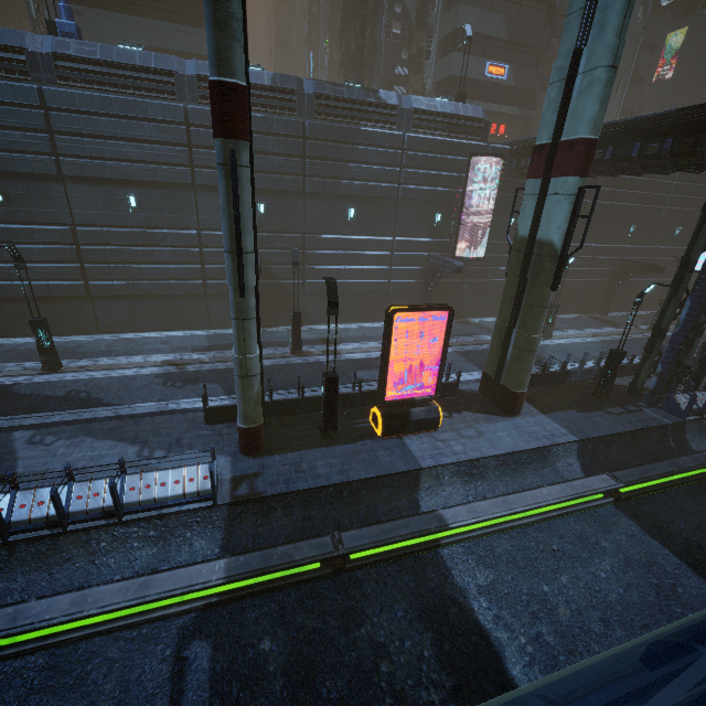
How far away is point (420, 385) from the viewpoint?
611 inches

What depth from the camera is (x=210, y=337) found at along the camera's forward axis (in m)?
21.2

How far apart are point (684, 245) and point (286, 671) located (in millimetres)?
43154

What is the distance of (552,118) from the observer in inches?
469

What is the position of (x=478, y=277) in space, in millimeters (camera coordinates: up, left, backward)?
(5693, -9432, -26594)

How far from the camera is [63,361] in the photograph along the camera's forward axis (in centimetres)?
1723

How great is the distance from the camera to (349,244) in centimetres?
2273

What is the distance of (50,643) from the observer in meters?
7.42

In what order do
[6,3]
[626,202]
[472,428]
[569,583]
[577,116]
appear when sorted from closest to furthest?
[569,583] < [577,116] < [472,428] < [626,202] < [6,3]

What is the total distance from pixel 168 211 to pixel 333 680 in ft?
69.5

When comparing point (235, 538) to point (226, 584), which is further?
point (235, 538)

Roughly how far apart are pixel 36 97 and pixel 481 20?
31.6m

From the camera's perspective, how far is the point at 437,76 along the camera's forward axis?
31.1 meters

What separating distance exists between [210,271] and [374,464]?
612 inches

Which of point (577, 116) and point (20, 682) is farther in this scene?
point (577, 116)

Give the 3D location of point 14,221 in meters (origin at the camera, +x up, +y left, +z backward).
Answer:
(6.56, 16.82, -17.56)

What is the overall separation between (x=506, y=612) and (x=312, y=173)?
70.3ft

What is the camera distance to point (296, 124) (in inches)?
759

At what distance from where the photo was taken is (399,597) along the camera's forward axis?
29.1ft

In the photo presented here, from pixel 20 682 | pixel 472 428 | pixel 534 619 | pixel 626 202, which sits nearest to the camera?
pixel 20 682

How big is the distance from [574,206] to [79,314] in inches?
961

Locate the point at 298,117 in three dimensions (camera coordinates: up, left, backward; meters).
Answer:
(13.05, 3.03, -19.56)

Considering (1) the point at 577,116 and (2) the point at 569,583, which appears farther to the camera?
(1) the point at 577,116
